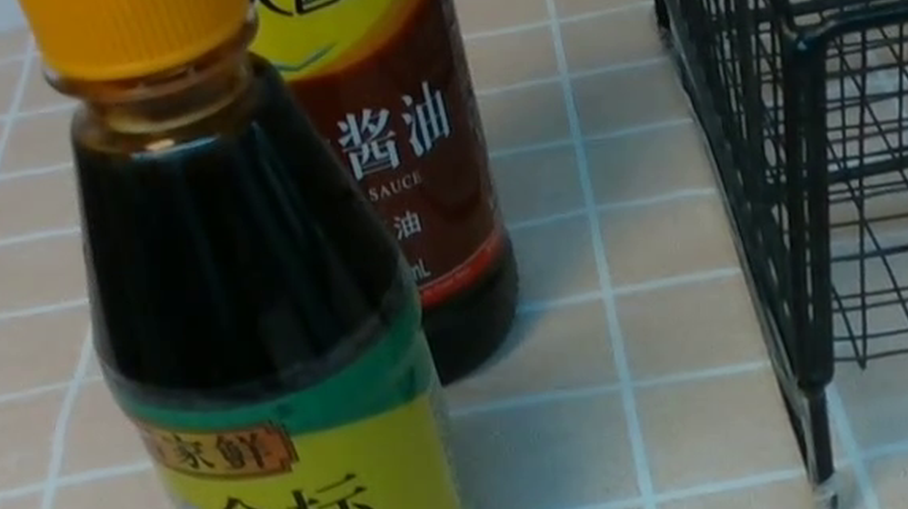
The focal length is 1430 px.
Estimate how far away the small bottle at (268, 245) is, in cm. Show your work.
Physical span ≈ 4.8 cm
Edge pixels: (89, 288), (379, 219)
Span in pixels = √((379 − 89)² + (288 − 219)²) = 298 px
Depth = focal length × physical span / span in pixels = 1430 × 4.8 / 298 = 23.0 cm
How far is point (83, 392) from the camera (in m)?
0.39
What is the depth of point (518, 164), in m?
0.44
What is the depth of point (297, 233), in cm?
22.8
